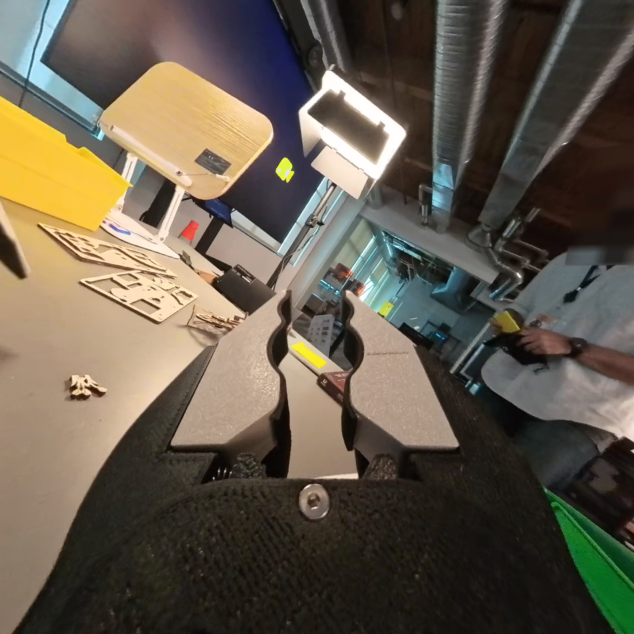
farther from camera (the person at (566,343) vs the spot at pixel (526,37)):
The spot at pixel (526,37).
the spot at pixel (545,248) camera distance:
409.3 centimeters.
depth at the spot at pixel (604,582):
17.9 centimeters.
